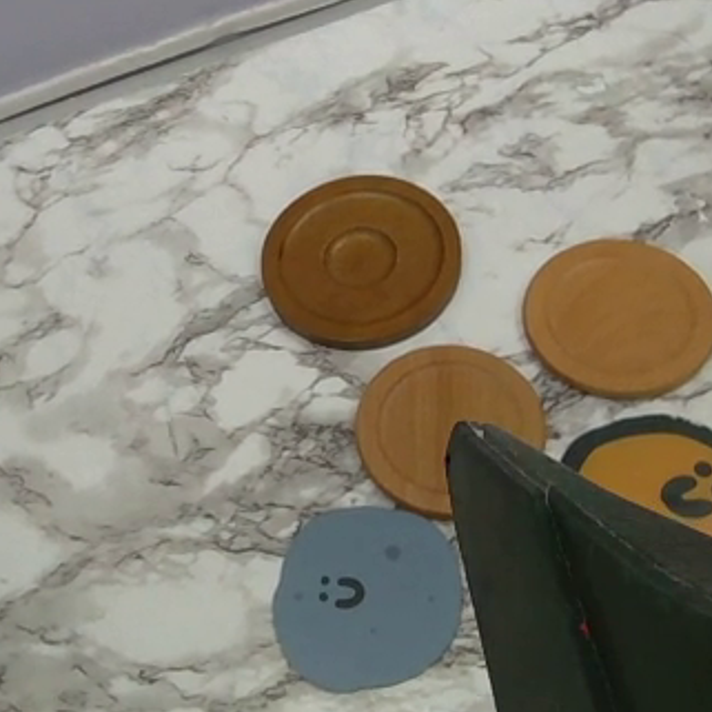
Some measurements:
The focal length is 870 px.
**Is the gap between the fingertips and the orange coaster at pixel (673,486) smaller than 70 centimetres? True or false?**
True.

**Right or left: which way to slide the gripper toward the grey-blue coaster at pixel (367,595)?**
Right.

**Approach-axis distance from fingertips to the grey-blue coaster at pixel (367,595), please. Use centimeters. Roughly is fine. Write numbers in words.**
Eight centimetres.

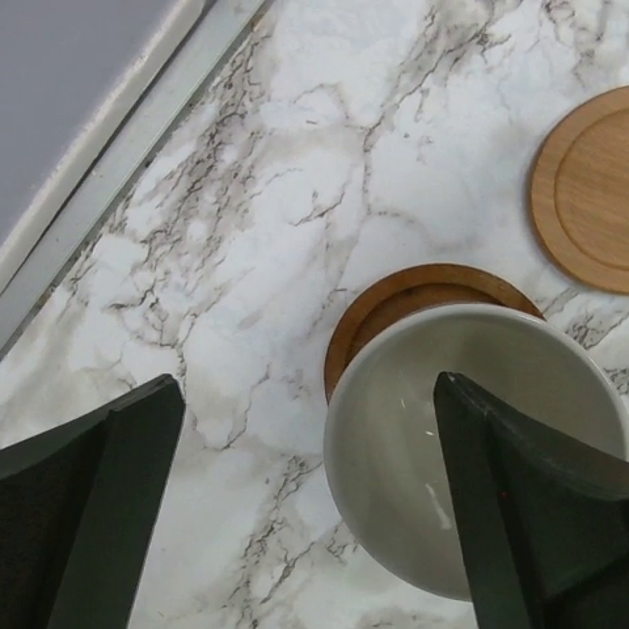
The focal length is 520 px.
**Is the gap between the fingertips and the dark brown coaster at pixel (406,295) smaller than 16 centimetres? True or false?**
True.

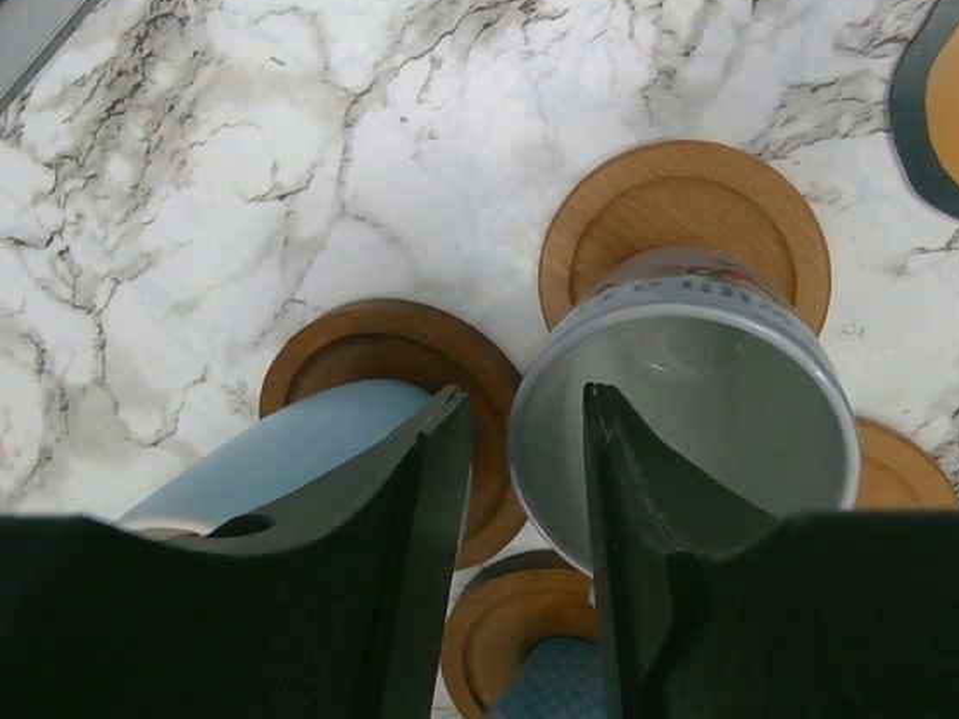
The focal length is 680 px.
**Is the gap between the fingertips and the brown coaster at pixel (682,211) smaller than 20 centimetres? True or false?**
True.

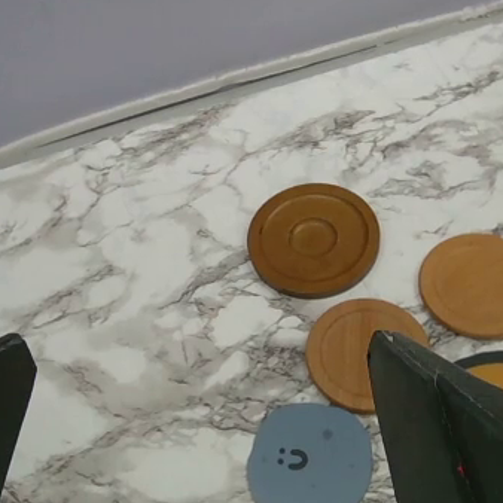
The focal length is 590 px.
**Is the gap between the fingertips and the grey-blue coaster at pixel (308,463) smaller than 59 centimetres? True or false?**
True.

